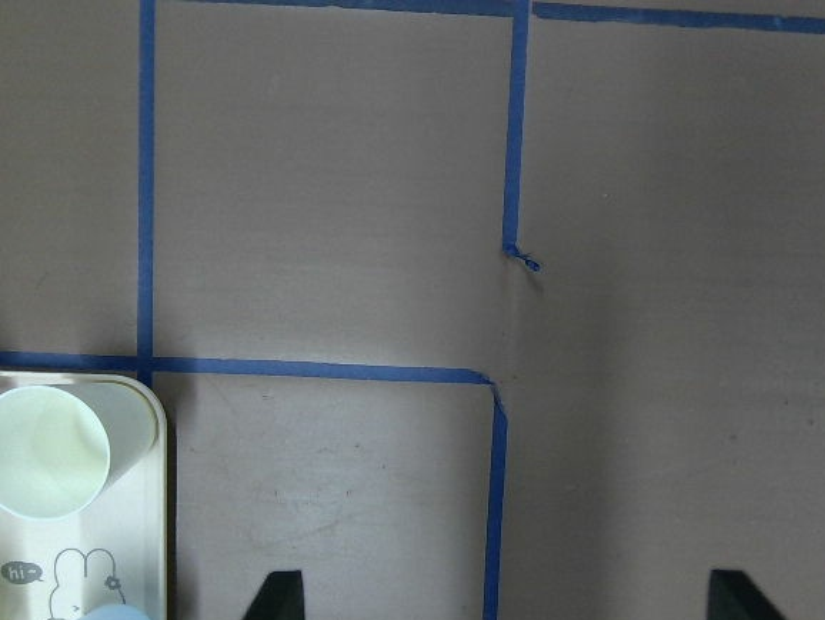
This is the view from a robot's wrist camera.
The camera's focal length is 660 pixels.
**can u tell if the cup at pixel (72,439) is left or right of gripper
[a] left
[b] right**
[a]

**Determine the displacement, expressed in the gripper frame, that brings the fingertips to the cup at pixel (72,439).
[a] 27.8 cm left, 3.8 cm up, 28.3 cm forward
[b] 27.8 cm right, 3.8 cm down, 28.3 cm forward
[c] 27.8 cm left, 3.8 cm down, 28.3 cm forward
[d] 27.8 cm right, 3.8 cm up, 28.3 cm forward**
[c]

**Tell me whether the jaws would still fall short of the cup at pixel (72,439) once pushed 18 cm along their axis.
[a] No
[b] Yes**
[b]

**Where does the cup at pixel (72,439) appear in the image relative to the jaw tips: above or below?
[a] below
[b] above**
[b]

